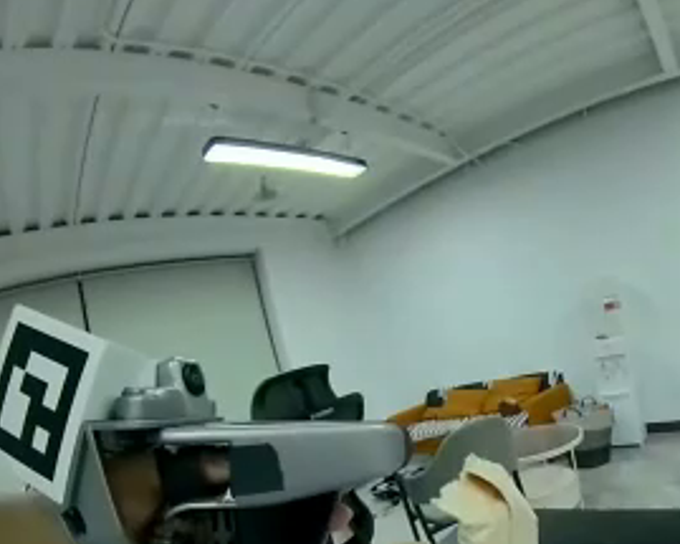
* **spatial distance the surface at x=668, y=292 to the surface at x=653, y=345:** 0.46 m
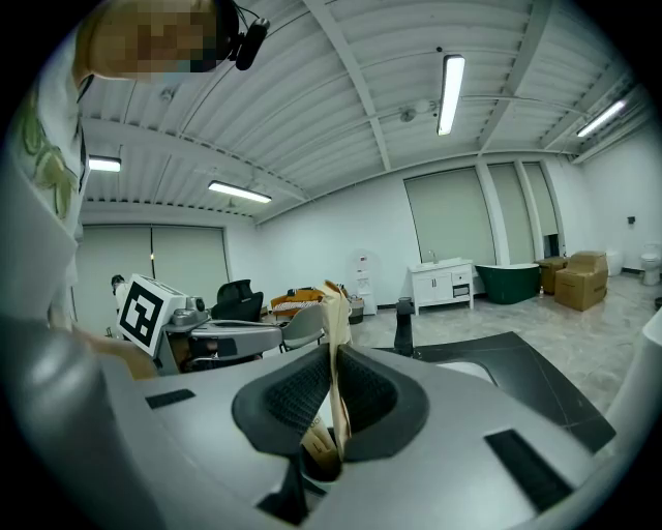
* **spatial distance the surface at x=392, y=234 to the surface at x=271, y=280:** 3.57 m
